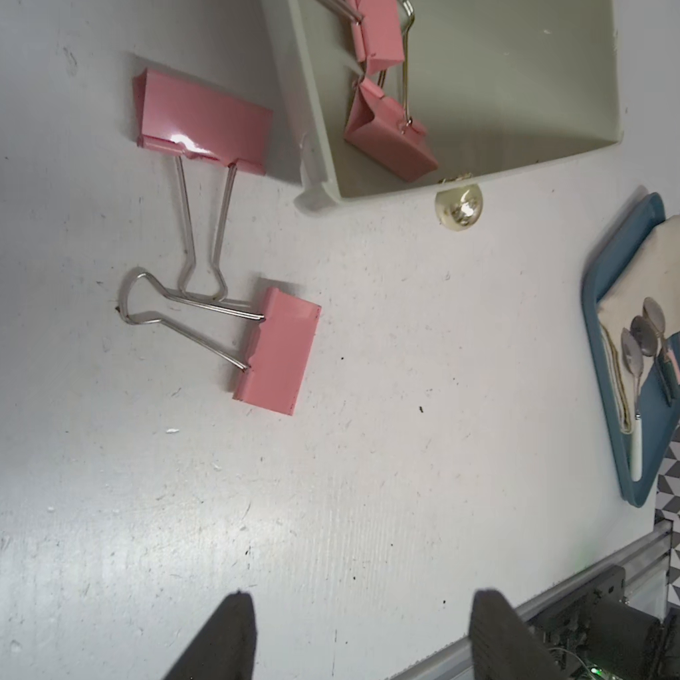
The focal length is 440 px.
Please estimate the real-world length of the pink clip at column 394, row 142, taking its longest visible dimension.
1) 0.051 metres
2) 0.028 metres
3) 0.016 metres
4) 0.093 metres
1)
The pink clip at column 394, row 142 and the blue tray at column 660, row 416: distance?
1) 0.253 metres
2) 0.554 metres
2)
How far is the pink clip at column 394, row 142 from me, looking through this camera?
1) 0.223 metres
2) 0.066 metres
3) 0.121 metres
1)
